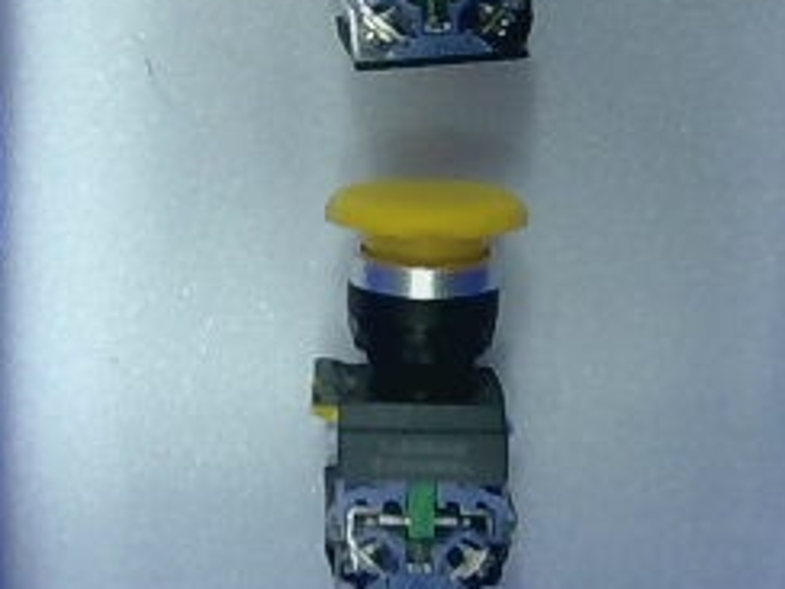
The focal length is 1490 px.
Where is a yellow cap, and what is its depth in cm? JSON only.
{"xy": [423, 223], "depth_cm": 27.6}
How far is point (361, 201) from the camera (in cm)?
28.1
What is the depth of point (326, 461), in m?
0.309
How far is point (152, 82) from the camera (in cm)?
30.0
